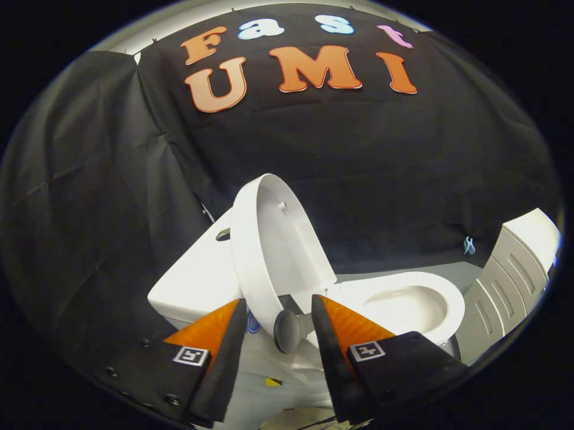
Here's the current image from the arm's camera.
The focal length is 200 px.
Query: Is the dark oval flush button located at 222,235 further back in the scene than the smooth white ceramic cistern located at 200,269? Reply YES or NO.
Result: YES
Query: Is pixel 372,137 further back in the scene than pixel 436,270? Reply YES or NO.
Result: NO
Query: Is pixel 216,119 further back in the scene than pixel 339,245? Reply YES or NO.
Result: NO
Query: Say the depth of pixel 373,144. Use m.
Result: 0.812 m
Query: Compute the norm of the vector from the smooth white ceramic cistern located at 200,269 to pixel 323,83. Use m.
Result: 0.954 m
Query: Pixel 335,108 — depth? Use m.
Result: 0.755 m
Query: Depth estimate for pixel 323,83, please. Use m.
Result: 0.696 m
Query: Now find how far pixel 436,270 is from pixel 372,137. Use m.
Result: 1.072 m
